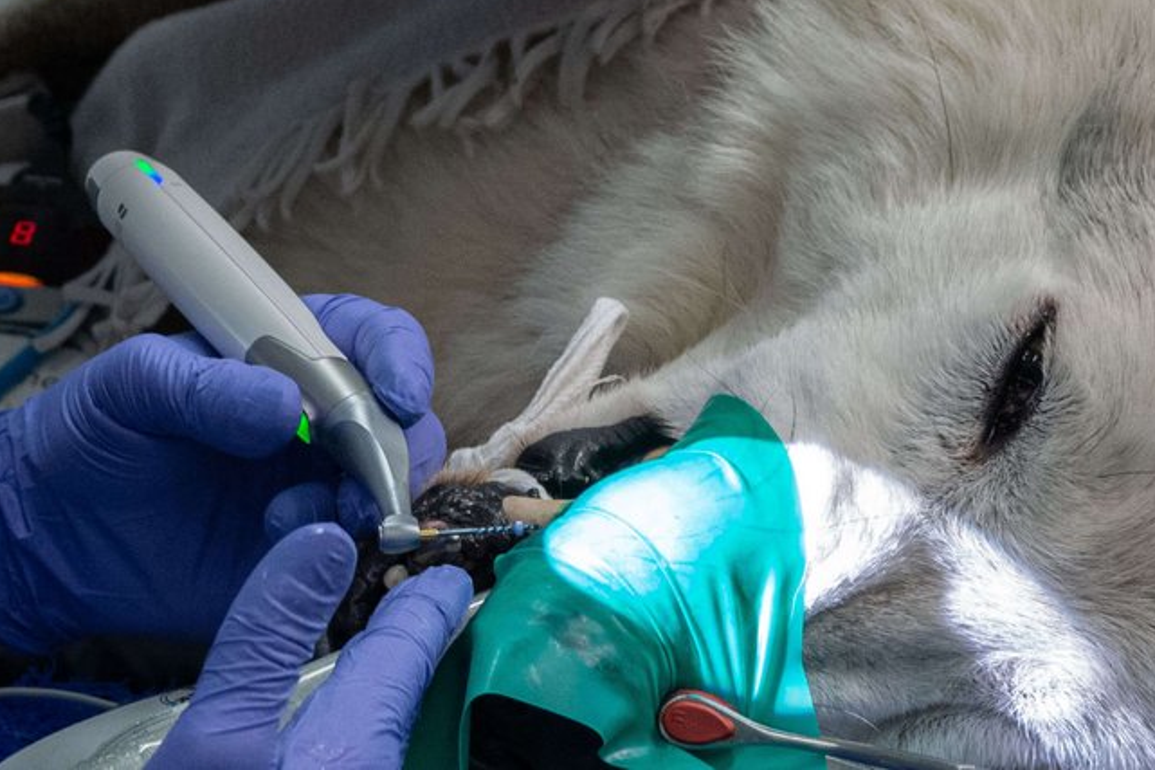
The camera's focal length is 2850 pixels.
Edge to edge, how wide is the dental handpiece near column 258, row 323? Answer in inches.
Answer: About 1.2 inches.
